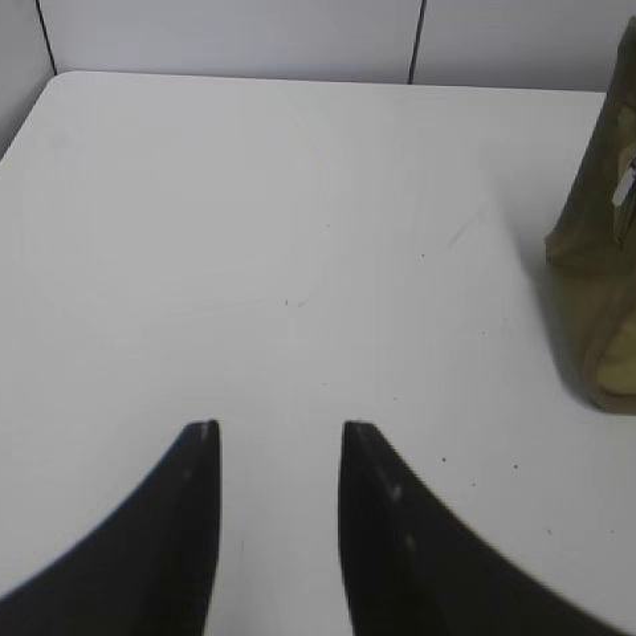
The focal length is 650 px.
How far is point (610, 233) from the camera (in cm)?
41.6
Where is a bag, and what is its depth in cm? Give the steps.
Position in the image: (618, 245)
Opposite edges: (618, 54), (618, 411)
Size in the image = 411 - 54 = 357 px
Real size ≈ 21.1 cm
Depth = focal length * real size / size in the image = 650 * 21.1 / 357 = 38.4 cm
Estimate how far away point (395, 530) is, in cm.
8.2
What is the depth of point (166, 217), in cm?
53.2
